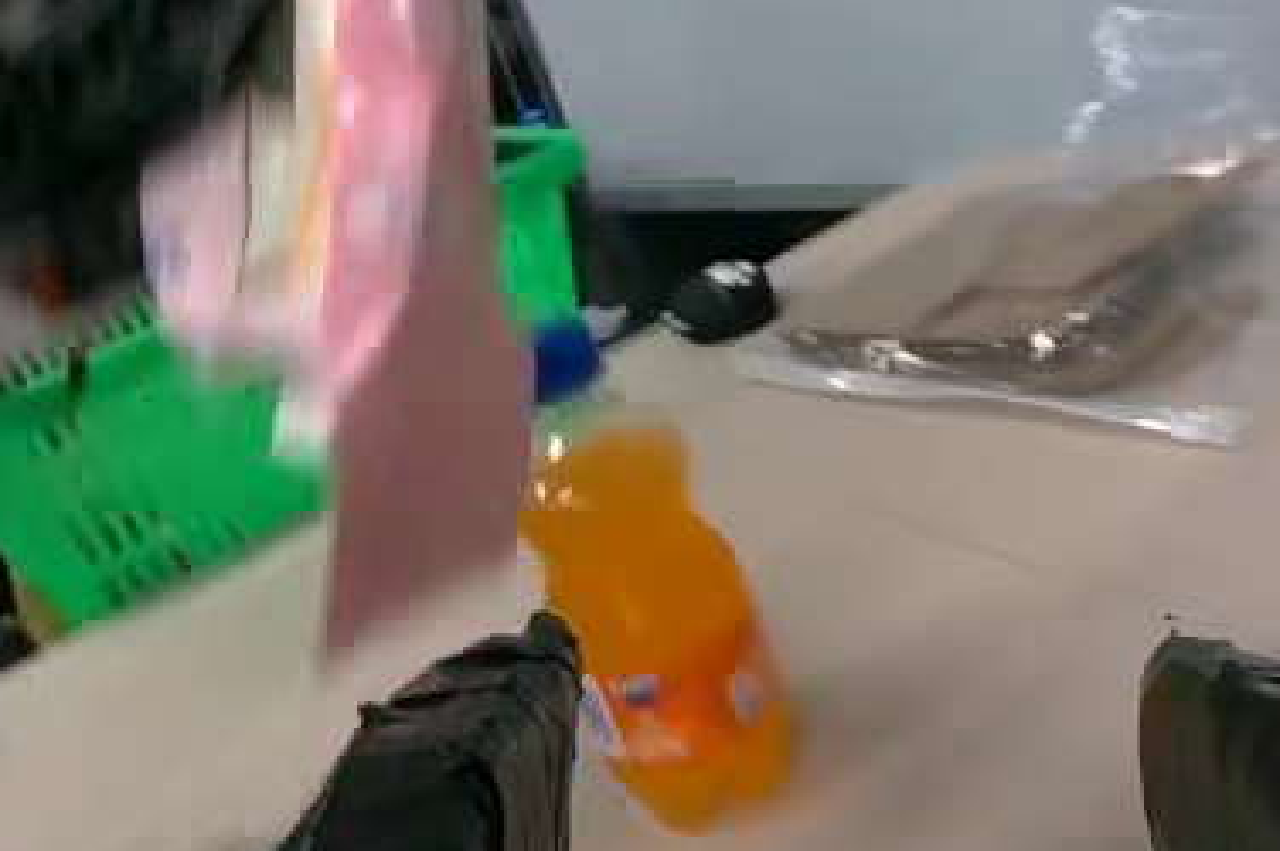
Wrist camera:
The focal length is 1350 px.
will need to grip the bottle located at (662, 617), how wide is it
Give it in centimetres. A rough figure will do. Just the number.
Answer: 5
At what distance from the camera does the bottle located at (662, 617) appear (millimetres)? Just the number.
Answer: 355
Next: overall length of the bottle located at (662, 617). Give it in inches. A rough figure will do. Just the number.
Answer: 6
